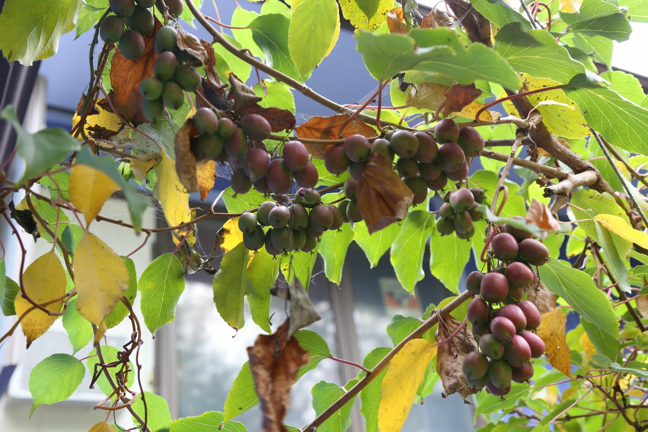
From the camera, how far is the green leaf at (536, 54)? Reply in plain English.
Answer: 584 mm from the camera.
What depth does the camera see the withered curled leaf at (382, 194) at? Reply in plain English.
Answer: Somewhere near 497 mm.
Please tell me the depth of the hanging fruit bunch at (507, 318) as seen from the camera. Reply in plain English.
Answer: It's 525 mm away.
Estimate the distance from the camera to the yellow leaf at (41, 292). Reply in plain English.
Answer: Close to 573 mm.
